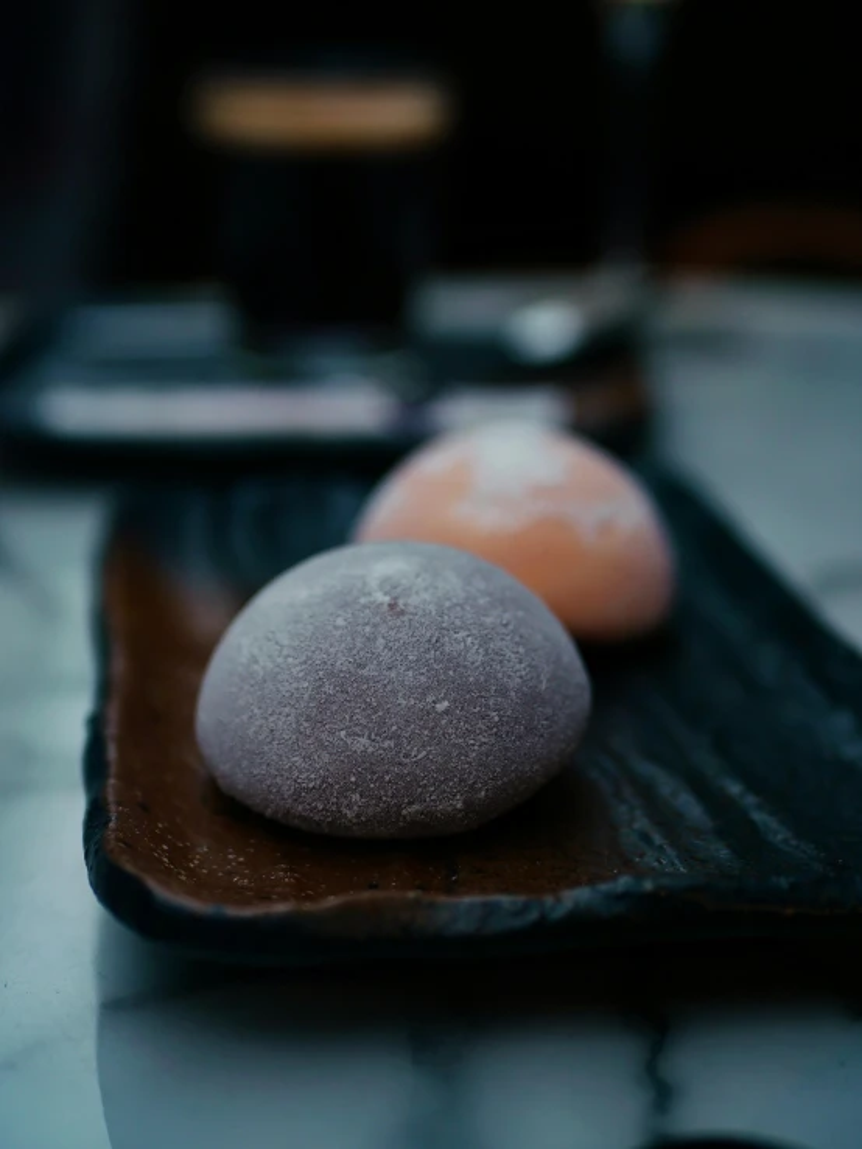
* **depth of the glass of dark liquid:** 47.0 cm
* **distance from camera to the peach colored sphere seen at (x=537, y=523):** 34.9 cm
* **camera depth of the pale gray stone-like sphere seen at (x=392, y=695):** 28.8 cm
* **distant one of pixel (x=853, y=352), pixel (x=106, y=726):** pixel (x=853, y=352)
